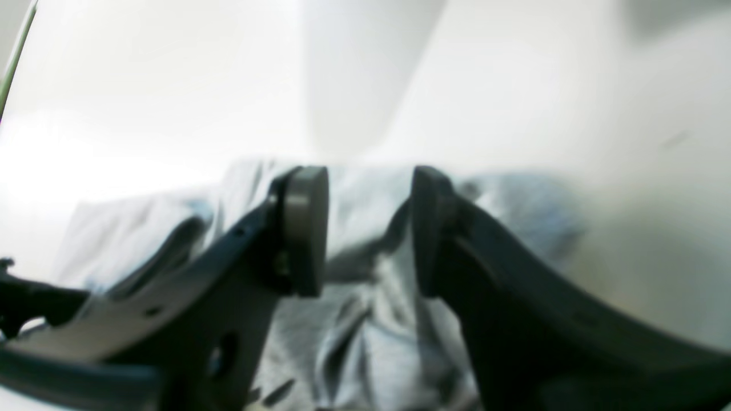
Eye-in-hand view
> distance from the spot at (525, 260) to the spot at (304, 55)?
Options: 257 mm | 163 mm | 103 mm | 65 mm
257 mm
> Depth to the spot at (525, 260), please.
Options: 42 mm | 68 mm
68 mm
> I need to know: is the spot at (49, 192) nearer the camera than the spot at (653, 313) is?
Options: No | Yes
No
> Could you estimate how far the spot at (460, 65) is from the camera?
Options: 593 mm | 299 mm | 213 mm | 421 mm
213 mm
